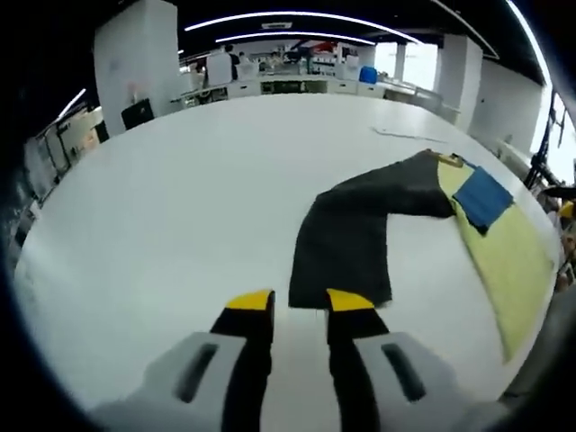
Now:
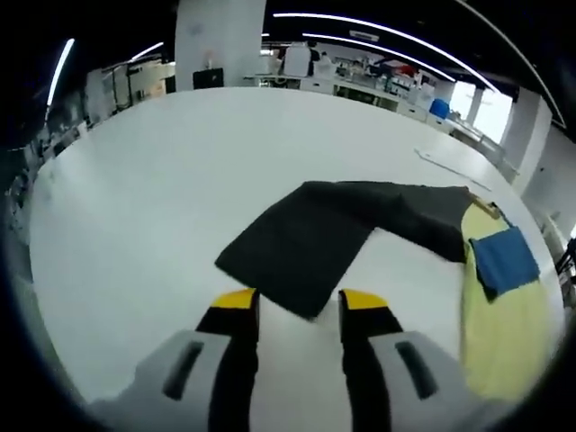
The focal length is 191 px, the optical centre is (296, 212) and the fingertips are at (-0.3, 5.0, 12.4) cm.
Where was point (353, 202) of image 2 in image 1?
[361, 200]
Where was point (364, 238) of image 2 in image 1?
[383, 227]
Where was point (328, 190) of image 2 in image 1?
[337, 198]
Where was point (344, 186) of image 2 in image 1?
[346, 190]
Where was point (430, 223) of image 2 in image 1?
[421, 194]
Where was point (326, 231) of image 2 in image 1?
[354, 235]
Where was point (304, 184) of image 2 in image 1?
[316, 199]
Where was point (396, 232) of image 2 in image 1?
[400, 212]
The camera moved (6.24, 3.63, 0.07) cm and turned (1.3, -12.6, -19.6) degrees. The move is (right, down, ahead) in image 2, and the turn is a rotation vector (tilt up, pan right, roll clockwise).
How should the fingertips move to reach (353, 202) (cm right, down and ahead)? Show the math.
Match in image 1: (361, 200)
Lens distortion: small
With the camera's turn undone = (361, 200) rotated by (-1.3, 12.6, 19.6) degrees = (411, 236)
Shift in x = 411 - 353 = 58 px
Pixels from centre = 411 - 296 = 115 px
Depth = (focal length * move right - pixels from centre * move ahead) / shift = (191 * 6.24 - 115 * 0.07) / 58 = (1191.84 - 8.05) / 58 = 1183.79 / 58 = 20.4 cm
Right of the camera = (x - centre x) * depth / focal length = (353 - 296) * 20.4 / 191 = 6.1 cm
Down from the camera = (y - centre y) * depth / focal length = (202 - 212) * 20.4 / 191 = -1.1 cm
From the fingertips = (right, down, depth) - fingertips = (6.1, -1.1, 20.4) - (-0.3, 5.0, 12.4) = (6.4, -6.1, 8.0) cm
Would closing now pinch that exact spot? no
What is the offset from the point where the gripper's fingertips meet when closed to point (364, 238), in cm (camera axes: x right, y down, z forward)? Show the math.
Match in image 1: (383, 227)
Lens distortion: small
With the camera's turn undone = (383, 227) rotated by (-1.3, 12.6, 19.6) degrees = (427, 274)
Shift in x = 427 - 364 = 63 px
Pixels from centre = 427 - 296 = 131 px
Depth = (focal length * move right - pixels from centre * move ahead) / shift = (191 * 6.24 - 131 * 0.07) / 63 = (1191.84 - 9.17) / 63 = 1182.67 / 63 = 18.8 cm
Right of the camera ≈ 7.0 cm
Down from the camera ≈ 2.6 cm
From the fingertips = (right, down, depth) - fingertips = (7.0, 2.6, 18.8) - (-0.3, 5.0, 12.4) = (7.3, -2.4, 6.4) cm
Would closing now pinch that exact spot? no
